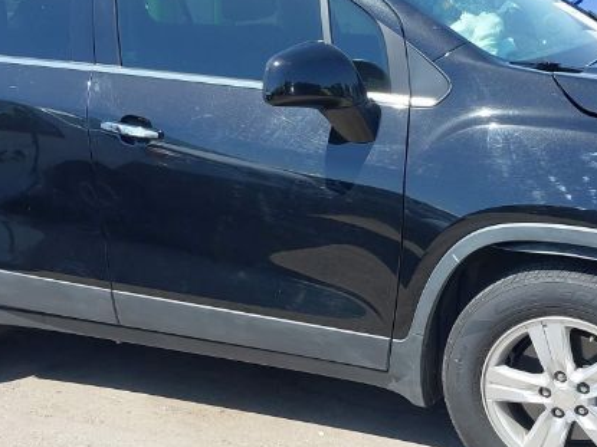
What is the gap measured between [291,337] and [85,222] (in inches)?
35.7

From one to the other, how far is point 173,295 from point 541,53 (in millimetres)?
1557

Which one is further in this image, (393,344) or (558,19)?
(558,19)

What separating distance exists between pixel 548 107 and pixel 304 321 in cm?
110

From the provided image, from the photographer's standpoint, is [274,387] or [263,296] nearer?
[263,296]

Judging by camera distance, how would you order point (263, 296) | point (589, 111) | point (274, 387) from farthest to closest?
point (274, 387)
point (263, 296)
point (589, 111)

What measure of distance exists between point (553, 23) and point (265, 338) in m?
1.61

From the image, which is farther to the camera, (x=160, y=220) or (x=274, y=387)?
(x=274, y=387)

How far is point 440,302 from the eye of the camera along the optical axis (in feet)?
10.8

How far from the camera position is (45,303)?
13.6 ft

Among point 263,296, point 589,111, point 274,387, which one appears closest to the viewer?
point 589,111

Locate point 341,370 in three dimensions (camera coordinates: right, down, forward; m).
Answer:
(0.15, 0.51, 3.57)

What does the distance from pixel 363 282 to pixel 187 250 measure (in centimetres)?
68

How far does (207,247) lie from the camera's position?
3.65 metres

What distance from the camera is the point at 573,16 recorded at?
4.17 metres

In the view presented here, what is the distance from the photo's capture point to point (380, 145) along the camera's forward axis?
3.28 metres

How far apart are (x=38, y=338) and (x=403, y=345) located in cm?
252

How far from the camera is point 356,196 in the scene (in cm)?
331

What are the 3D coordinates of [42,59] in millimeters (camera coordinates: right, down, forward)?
(-960, -616, 4000)

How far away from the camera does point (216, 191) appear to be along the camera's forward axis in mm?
3565

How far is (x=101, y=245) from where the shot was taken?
153 inches

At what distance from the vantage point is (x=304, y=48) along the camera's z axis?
3168 mm

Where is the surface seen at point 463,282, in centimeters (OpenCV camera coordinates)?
(54, 19, 336)
